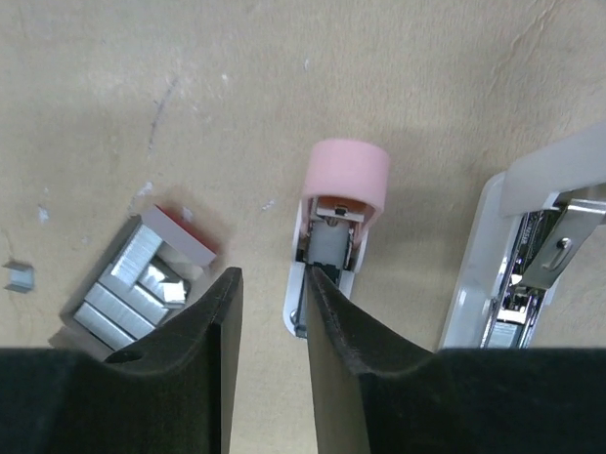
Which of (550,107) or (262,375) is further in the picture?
(262,375)

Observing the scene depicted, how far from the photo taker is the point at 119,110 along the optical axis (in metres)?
0.175

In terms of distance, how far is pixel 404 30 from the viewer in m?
0.159

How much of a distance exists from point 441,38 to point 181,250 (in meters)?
0.131

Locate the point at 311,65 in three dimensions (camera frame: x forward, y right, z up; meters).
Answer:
(0.164, 0.003, 0.062)

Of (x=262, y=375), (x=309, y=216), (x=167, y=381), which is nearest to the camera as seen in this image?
(x=167, y=381)

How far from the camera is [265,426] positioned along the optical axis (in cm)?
21.7

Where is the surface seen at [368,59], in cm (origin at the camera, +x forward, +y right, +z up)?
(16.2, 2.5, 6.3)

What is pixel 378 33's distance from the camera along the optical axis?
0.159 meters

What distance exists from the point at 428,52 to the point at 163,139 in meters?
0.110

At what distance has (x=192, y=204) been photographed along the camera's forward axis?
0.606 ft

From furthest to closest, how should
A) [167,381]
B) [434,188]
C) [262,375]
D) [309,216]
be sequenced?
[262,375] > [434,188] > [309,216] > [167,381]

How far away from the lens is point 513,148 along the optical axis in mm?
168

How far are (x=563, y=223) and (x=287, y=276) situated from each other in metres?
0.107

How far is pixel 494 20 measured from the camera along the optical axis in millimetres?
155

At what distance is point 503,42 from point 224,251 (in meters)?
0.137

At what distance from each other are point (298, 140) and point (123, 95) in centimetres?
7.5

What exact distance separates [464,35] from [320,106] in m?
0.058

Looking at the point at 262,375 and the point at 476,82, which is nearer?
the point at 476,82

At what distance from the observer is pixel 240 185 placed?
0.181 metres

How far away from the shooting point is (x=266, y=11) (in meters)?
0.160

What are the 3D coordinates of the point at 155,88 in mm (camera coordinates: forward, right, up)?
(171, -61, 57)
